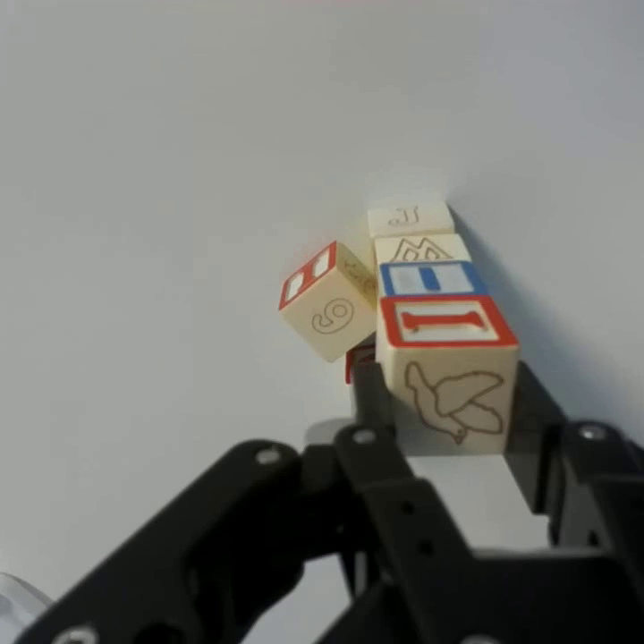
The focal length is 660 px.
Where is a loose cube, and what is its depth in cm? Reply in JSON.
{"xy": [333, 312], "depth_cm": 24.6}
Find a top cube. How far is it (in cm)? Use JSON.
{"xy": [457, 402], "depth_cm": 15.6}
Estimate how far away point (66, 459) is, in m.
0.321
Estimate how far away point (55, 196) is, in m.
0.257
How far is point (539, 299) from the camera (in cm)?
27.3
